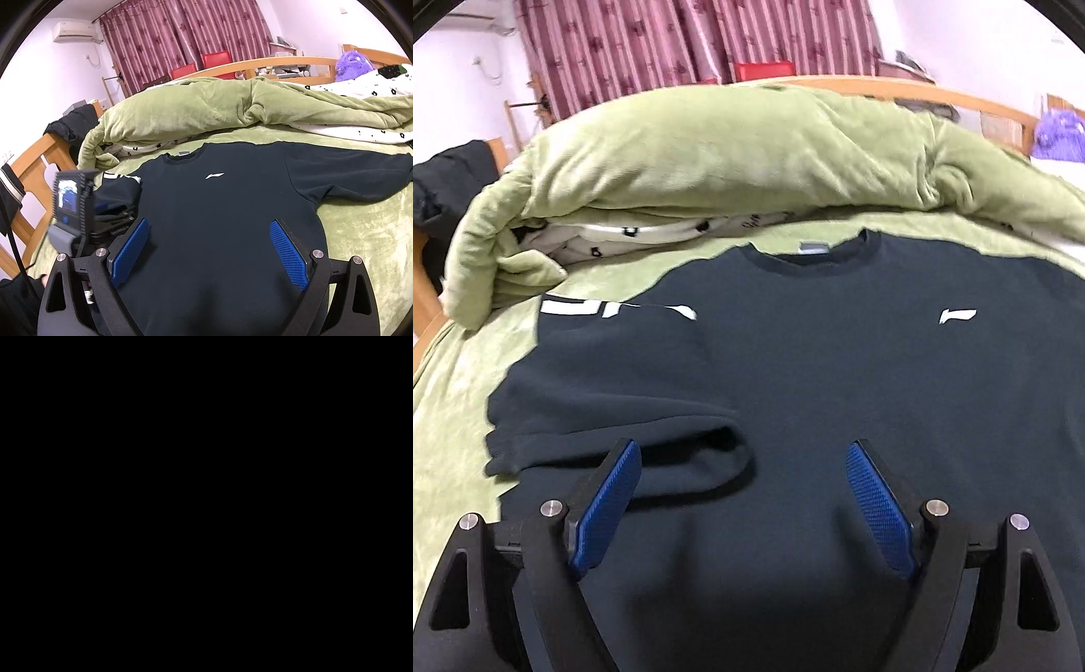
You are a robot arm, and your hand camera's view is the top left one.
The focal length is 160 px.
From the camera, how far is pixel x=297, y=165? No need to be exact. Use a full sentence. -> The range from the camera to pixel x=297, y=165 is 325 millimeters.
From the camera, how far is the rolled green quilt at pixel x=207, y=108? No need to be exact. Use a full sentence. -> The range from the camera to the rolled green quilt at pixel x=207, y=108 is 546 millimeters.
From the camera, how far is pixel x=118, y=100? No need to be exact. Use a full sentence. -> The range from the camera to pixel x=118, y=100 is 2053 millimeters.
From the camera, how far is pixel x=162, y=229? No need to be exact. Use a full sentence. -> The range from the camera to pixel x=162, y=229 is 303 millimeters.
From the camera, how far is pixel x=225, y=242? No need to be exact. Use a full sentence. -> The range from the camera to pixel x=225, y=242 is 242 millimeters.
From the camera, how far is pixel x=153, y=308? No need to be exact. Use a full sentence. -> The range from the camera to pixel x=153, y=308 is 170 millimeters.
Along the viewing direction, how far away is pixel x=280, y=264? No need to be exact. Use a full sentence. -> Judging by eye, pixel x=280, y=264 is 183 millimeters from the camera.
